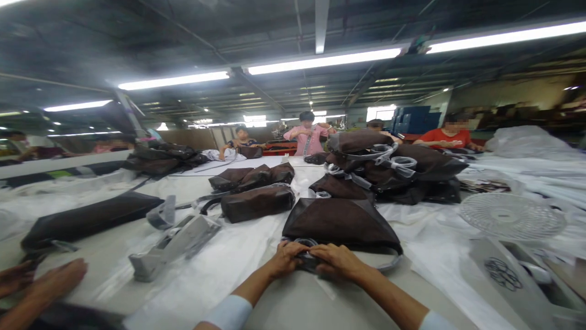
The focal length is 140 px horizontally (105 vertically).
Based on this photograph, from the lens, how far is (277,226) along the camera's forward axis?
0.57 m

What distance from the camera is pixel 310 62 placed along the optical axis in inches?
47.21

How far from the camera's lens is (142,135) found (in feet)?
5.45

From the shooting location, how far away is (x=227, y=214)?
0.59 meters

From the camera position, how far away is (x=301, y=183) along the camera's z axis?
2.994 feet

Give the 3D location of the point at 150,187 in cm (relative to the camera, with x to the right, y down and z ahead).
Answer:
(-108.1, 22.5, 109.5)

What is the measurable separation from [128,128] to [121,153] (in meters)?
0.39

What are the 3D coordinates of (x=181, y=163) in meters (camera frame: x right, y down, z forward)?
(-1.110, -0.026, 1.425)

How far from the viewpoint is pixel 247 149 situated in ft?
6.09

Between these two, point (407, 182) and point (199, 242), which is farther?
point (407, 182)

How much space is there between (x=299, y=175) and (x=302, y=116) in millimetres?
1003

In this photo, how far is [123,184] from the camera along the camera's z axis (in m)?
1.17

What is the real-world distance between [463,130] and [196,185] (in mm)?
2826

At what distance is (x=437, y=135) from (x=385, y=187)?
178.1 cm

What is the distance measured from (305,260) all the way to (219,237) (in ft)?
1.08

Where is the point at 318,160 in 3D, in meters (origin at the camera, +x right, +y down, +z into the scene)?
(0.238, -0.059, 1.358)

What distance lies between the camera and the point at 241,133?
201.3 centimetres

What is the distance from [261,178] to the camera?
0.83m

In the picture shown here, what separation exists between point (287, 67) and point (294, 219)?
4.821 feet
